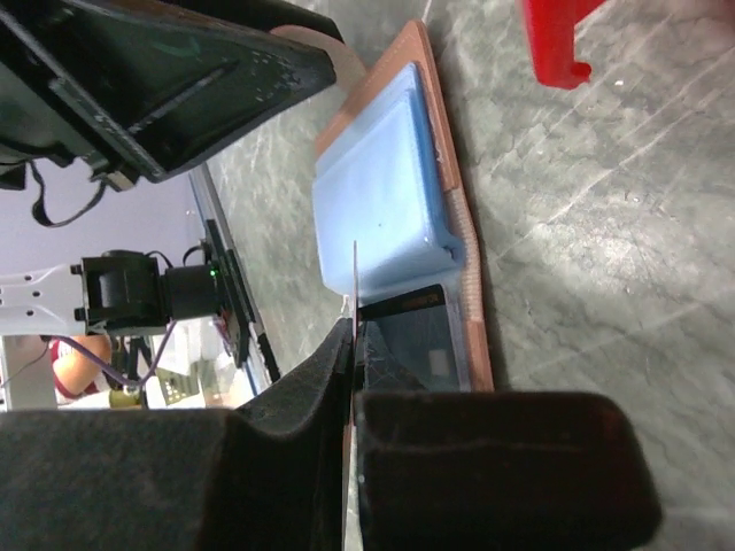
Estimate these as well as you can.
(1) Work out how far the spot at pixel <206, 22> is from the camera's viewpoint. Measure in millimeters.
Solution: 152 mm
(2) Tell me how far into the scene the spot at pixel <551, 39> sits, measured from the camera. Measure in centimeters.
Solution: 6.5 cm
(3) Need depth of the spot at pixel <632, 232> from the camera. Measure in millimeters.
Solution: 100 mm
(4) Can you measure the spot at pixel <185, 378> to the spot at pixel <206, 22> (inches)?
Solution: 40.4 in
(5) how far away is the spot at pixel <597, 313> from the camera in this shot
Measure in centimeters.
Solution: 11.0 cm
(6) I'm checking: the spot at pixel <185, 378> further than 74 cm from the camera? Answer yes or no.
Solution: yes
